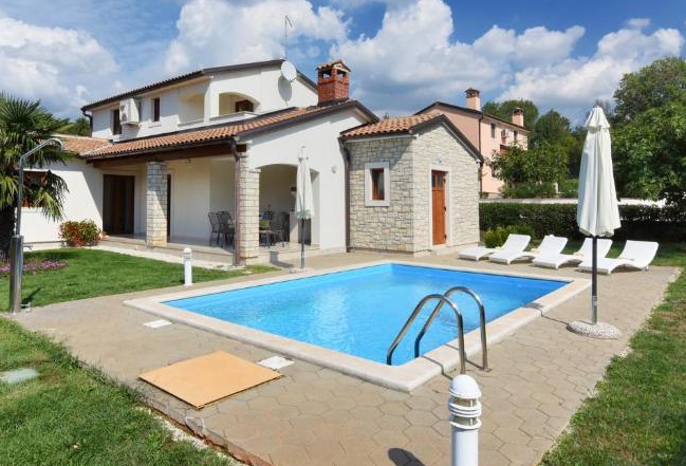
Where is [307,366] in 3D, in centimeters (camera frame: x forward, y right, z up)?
(534, -44, -146)

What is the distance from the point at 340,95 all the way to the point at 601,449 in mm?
15063

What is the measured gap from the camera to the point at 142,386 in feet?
14.9

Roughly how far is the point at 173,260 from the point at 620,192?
1975cm

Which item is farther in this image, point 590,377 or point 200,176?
point 200,176

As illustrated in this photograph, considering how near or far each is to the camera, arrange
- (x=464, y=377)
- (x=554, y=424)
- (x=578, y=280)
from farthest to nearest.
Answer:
(x=578, y=280)
(x=554, y=424)
(x=464, y=377)

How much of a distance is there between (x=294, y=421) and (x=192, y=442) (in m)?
0.83

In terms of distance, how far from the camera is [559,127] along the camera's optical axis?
245 feet

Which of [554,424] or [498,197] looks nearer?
[554,424]

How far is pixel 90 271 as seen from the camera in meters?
11.3

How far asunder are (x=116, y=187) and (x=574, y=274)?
57.9 feet

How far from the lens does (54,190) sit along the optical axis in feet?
37.9

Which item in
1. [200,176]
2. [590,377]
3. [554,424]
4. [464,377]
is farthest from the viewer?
[200,176]

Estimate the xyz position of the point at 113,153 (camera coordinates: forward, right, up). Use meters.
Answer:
(16.18, -8.63, 2.98)

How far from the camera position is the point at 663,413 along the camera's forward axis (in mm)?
4510

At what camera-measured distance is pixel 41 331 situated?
20.6 ft

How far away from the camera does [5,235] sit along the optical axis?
11.5m

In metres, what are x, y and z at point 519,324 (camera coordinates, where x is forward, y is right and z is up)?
(7.15, 2.46, -1.27)

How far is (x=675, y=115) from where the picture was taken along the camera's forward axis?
54.1 ft

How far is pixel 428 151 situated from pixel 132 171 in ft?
41.2

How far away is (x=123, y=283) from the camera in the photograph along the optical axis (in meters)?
9.76

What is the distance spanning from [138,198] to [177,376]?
17.3m

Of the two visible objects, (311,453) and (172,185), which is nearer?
(311,453)
